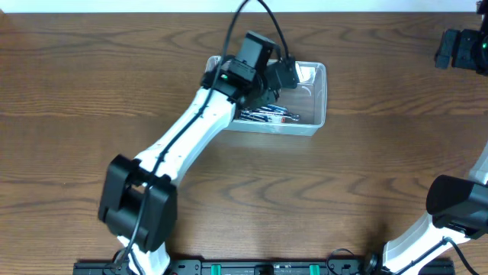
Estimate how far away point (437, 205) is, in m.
0.500
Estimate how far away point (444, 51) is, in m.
0.620
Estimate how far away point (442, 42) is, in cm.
62.0
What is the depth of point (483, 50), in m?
0.560
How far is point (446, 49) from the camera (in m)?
0.620
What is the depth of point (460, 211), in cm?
46.1
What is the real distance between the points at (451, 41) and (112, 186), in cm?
61.0
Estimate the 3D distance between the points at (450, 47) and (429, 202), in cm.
28.7
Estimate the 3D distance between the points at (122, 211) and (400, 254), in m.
0.487
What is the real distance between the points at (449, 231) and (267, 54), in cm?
40.5
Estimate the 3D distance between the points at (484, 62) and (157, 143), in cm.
53.7
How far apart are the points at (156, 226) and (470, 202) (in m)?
0.394
